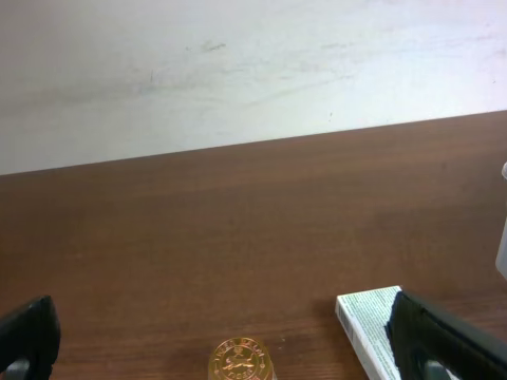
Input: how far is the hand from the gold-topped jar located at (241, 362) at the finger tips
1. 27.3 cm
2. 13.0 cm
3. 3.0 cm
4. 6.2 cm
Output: 2
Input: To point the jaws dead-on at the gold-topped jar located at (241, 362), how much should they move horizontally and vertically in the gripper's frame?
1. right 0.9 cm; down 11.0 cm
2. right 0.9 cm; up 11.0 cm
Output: 1
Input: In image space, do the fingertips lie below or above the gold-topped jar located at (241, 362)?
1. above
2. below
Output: 1
